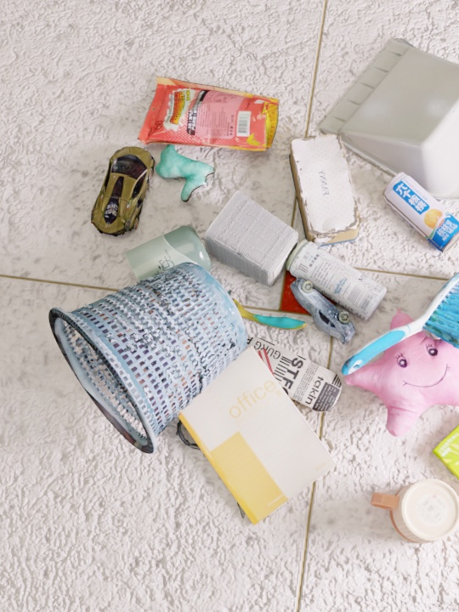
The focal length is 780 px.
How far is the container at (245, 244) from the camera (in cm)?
116.0
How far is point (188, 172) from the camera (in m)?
1.205
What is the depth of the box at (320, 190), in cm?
120.5
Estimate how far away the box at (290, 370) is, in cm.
111.9
